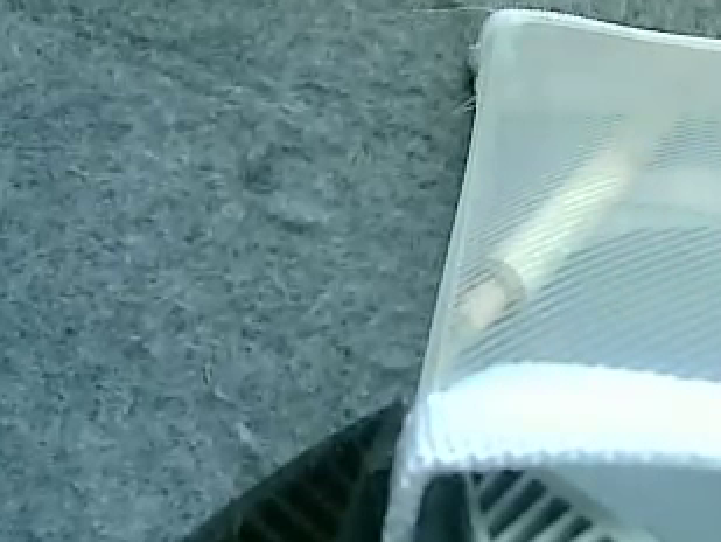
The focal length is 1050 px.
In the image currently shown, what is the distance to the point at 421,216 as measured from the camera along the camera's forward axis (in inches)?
11.13

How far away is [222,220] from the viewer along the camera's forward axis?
28.5cm

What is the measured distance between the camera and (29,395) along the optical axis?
281mm

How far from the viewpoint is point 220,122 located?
0.288 m

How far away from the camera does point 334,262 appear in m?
0.282

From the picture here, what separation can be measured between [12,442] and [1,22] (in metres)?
0.112

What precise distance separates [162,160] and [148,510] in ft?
0.301

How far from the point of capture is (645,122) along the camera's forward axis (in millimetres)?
270

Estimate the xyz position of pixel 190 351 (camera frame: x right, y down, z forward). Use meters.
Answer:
(-0.044, 0.021, 0.281)

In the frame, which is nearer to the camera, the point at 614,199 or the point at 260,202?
the point at 614,199

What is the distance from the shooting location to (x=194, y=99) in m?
0.289

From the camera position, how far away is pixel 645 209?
262 mm

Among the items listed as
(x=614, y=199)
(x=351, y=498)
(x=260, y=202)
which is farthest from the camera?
(x=260, y=202)

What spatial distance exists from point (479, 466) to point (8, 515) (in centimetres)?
19.4

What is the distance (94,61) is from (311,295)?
0.283ft

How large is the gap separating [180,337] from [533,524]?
7.25 inches

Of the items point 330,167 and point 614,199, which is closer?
point 614,199

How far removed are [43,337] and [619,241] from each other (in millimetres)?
151

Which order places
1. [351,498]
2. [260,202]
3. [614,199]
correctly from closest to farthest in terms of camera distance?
1. [351,498]
2. [614,199]
3. [260,202]

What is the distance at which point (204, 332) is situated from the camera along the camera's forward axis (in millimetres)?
281

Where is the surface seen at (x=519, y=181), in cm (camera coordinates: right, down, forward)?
(4.2, -2.4, 27.4)

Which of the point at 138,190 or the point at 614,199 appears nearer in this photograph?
the point at 614,199

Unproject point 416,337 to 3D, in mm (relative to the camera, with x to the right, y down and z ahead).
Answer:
(15, 18, 278)
